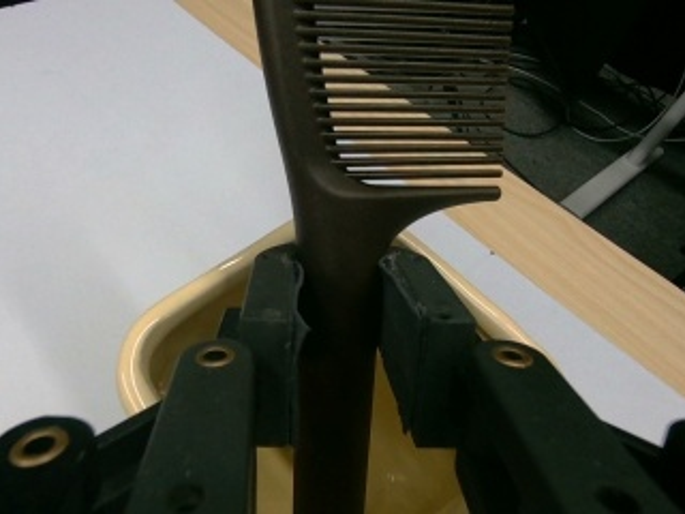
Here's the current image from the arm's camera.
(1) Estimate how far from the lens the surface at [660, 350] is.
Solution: Approx. 282 mm
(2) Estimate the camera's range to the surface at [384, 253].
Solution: Approx. 92 mm
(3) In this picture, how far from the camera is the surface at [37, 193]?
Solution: Approx. 248 mm
